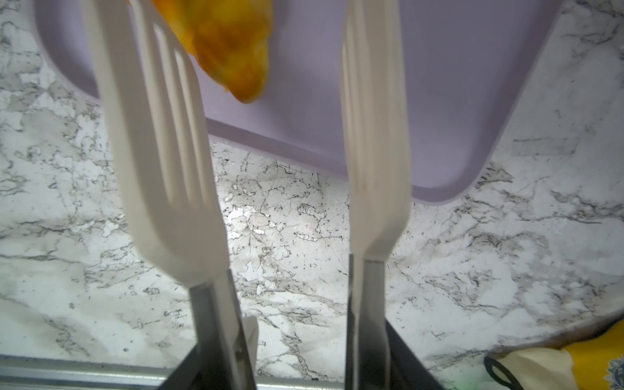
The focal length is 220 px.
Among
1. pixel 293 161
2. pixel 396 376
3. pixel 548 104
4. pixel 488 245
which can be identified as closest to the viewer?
pixel 396 376

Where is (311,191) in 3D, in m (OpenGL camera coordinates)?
(0.006, -0.003, -0.156)

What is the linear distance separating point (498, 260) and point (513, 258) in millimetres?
15

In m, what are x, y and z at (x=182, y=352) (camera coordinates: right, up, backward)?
(-0.099, -0.127, -0.179)

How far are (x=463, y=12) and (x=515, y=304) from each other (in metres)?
0.243

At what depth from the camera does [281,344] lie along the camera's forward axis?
7.43 inches

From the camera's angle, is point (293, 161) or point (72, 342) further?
point (72, 342)

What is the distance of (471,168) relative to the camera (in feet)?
0.516

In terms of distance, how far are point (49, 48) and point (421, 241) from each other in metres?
0.258

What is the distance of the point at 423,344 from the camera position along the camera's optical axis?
0.684 ft

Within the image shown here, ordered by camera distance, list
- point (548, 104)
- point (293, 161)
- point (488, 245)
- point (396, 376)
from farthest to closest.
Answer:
point (488, 245), point (548, 104), point (293, 161), point (396, 376)

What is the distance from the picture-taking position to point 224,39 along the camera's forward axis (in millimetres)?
90

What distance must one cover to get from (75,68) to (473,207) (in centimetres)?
27.7

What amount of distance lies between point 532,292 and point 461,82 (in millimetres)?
205

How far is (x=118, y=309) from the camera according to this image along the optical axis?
16.3cm

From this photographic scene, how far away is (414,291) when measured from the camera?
190 millimetres

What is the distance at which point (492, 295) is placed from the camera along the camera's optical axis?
0.202 metres

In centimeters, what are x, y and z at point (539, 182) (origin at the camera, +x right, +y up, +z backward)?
(19.1, 0.3, -17.6)

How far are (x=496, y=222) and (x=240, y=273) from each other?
8.35 inches

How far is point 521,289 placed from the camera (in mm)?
205

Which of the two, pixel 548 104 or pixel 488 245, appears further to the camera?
pixel 488 245

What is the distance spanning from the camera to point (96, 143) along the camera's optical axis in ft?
0.435

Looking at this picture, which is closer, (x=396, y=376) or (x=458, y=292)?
(x=396, y=376)
